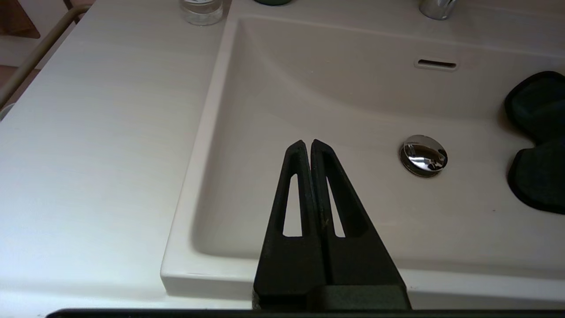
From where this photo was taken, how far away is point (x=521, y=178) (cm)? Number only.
40.7

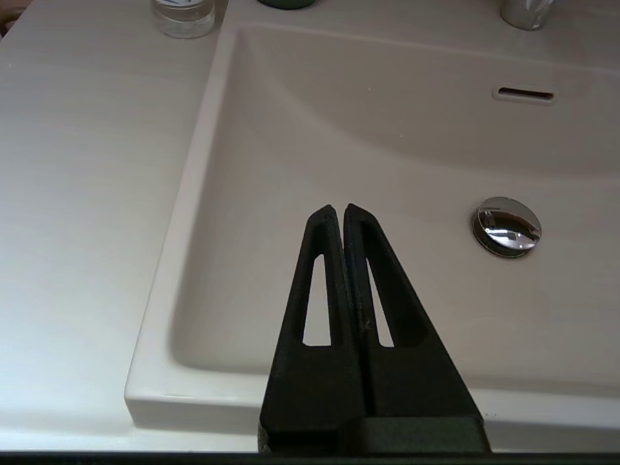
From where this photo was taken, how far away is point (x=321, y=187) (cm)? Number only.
42.1

